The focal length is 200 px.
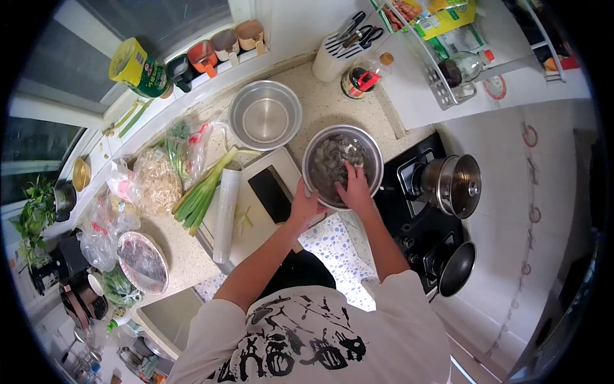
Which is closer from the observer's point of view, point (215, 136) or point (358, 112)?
point (215, 136)

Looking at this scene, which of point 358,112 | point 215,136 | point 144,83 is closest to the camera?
point 144,83

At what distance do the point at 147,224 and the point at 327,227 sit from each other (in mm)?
1239

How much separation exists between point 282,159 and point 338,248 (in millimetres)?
1135

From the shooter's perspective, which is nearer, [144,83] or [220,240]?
[144,83]

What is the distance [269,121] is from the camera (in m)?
0.626

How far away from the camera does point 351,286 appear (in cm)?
157.0

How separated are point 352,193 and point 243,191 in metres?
0.333

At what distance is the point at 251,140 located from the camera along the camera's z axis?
0.604 meters

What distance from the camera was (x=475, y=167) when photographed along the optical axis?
0.549 m

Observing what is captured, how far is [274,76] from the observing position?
0.609 metres

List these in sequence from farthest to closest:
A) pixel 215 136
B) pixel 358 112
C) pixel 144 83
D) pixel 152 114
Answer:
pixel 358 112 > pixel 215 136 > pixel 152 114 > pixel 144 83

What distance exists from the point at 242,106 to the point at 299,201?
0.349 meters

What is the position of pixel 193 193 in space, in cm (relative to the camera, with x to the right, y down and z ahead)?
(-34.5, 2.0, 56.4)

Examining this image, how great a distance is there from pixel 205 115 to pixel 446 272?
124.3 centimetres

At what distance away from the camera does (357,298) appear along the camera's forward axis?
1591 millimetres

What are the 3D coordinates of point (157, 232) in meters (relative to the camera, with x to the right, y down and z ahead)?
(-0.548, 0.171, 0.591)

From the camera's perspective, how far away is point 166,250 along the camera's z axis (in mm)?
600

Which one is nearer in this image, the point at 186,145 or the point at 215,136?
the point at 186,145

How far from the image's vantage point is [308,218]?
50.1 cm

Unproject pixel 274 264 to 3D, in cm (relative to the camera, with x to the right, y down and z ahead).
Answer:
(-6.3, 17.7, 43.0)

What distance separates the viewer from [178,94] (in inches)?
17.55

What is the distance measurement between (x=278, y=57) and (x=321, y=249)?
1353 millimetres
